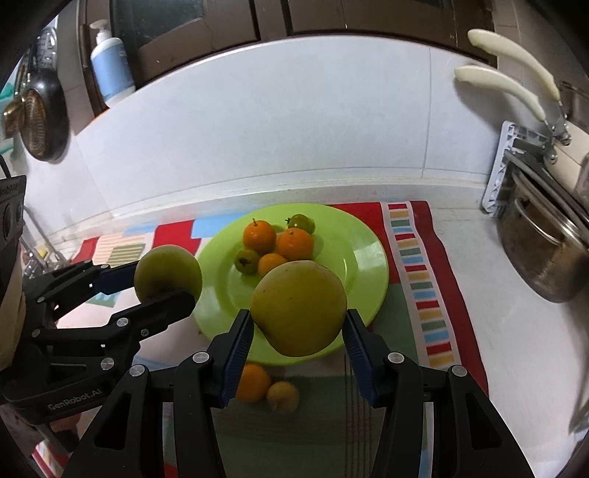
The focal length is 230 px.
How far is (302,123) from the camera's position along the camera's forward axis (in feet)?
0.836

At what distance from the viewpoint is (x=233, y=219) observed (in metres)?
0.331

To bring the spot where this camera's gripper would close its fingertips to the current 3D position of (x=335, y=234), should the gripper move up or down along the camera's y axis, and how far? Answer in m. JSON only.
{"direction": "up", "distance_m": 0.059}

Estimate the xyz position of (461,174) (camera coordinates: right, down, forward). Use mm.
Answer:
(259, -125, 276)

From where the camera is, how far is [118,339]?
77 millimetres

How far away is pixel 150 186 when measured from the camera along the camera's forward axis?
32.2cm

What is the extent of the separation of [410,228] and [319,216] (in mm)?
125

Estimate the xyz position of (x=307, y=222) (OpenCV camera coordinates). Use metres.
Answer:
(0.012, -0.038, 0.280)

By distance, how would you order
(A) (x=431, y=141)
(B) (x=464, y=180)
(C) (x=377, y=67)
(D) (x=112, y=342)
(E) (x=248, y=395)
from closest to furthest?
(D) (x=112, y=342)
(E) (x=248, y=395)
(C) (x=377, y=67)
(A) (x=431, y=141)
(B) (x=464, y=180)

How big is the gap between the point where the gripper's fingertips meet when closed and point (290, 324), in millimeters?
35

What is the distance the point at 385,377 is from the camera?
70 millimetres

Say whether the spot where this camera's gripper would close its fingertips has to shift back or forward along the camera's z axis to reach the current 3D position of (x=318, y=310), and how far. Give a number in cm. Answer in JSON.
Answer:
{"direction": "back", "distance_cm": 3.3}

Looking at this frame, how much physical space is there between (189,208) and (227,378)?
32.7 cm

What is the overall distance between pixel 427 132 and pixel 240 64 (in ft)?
0.843

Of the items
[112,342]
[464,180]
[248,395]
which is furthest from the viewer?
[464,180]

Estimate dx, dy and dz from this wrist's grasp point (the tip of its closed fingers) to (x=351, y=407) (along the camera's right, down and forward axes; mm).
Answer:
(42, 89, 20)

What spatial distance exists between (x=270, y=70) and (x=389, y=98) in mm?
149

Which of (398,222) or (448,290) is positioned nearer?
(448,290)

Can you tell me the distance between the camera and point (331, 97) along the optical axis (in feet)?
0.745

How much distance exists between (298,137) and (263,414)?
309 mm

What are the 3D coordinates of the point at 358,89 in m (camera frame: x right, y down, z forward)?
(0.073, -0.199, 0.215)

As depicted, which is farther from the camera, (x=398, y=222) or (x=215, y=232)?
(x=215, y=232)

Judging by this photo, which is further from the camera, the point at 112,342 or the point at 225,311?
the point at 225,311

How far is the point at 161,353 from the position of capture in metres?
0.199

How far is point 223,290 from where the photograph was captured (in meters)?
0.242

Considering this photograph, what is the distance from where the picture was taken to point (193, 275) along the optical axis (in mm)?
136

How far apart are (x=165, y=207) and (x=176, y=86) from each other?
0.204 metres
